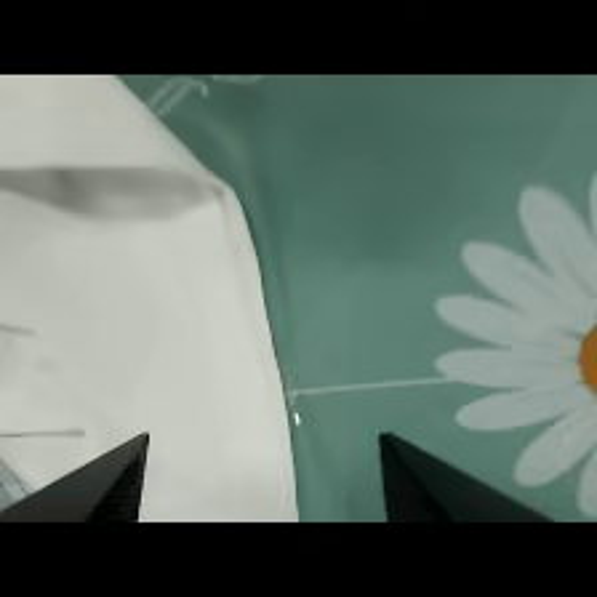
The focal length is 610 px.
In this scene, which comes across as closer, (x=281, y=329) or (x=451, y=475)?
(x=451, y=475)

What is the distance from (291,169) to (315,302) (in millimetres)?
50

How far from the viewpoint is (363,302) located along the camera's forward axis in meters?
0.220

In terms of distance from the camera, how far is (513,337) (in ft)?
0.670

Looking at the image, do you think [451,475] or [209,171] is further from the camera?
[209,171]

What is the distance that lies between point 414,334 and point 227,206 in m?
0.082

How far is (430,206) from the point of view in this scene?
19.4 cm

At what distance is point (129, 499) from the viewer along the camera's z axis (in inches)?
6.86

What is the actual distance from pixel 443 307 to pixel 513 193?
0.145ft

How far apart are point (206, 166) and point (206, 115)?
0.017 metres

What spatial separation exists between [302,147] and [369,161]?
0.074 ft

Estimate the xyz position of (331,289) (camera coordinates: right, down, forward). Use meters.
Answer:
(0.026, -0.016, 0.223)

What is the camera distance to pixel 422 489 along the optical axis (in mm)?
159

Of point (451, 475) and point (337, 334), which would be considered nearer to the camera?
point (451, 475)

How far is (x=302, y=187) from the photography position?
0.208 metres

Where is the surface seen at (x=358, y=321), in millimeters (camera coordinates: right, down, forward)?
(37, -4, 225)

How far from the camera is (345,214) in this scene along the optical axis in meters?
0.206

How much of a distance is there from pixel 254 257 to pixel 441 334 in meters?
0.073

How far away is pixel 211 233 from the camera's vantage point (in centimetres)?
23.0

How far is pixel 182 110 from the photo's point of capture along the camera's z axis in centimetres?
21.3

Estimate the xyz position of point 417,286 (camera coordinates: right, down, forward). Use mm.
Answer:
(54, -15, 209)
